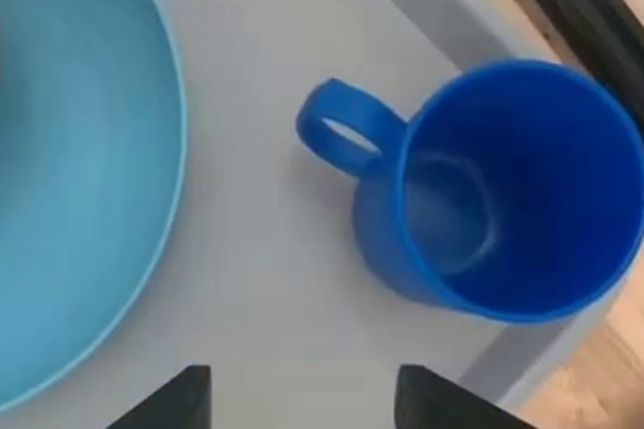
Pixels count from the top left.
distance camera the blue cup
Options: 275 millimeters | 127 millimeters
275 millimeters
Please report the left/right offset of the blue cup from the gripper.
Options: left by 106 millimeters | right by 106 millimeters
right by 106 millimeters
